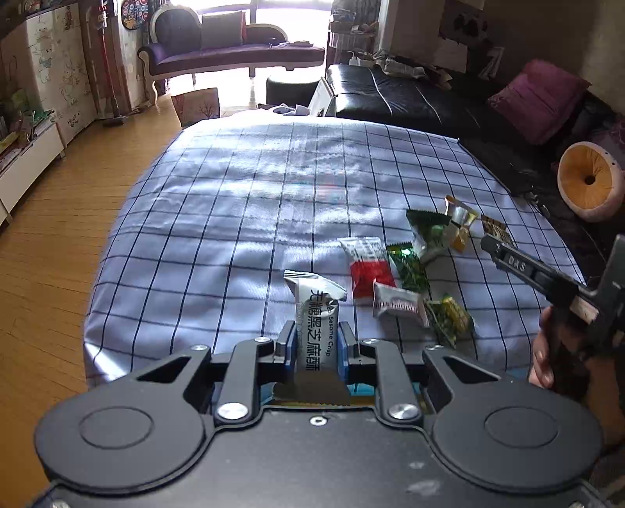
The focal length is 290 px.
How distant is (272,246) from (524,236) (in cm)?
36.3

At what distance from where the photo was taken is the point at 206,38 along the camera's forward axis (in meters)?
2.00

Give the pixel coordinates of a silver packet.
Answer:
(397, 302)

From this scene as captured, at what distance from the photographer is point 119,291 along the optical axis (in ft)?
0.83

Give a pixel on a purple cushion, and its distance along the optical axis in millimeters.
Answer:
(538,97), 1233 millimeters

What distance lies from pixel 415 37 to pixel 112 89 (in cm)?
248.9

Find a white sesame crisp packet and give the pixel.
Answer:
(313, 297)

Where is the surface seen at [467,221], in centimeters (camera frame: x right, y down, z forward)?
(19.1, -4.4, 34.6)

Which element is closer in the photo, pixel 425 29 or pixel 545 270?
pixel 545 270

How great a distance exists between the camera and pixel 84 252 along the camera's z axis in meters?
1.01

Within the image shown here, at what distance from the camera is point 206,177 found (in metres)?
0.37

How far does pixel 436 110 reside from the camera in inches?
50.20

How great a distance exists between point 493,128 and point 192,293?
1.62m

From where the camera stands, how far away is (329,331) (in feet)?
0.43

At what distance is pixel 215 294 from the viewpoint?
0.27 m

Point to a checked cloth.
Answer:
(242, 218)

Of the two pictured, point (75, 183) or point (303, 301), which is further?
point (75, 183)

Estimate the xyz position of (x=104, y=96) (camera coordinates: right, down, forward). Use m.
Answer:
(-1.922, -1.405, 1.761)

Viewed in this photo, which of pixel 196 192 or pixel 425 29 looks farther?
pixel 425 29

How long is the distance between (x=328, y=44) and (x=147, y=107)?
5.616 ft

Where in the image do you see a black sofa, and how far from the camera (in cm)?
[409, 97], 137.8 cm

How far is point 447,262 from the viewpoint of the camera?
0.32m
